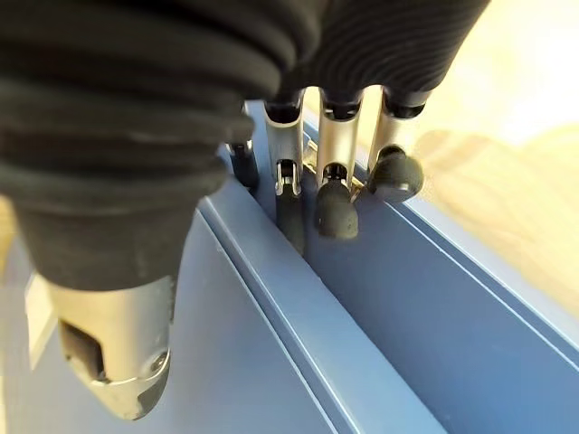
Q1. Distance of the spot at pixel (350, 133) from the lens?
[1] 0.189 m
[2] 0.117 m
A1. 2

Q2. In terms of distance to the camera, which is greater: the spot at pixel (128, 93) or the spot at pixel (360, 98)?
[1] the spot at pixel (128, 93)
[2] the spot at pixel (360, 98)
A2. 2

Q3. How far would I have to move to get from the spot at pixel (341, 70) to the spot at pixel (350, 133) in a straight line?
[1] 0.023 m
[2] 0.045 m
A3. 2

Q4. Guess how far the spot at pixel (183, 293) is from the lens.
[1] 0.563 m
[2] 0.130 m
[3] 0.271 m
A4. 2

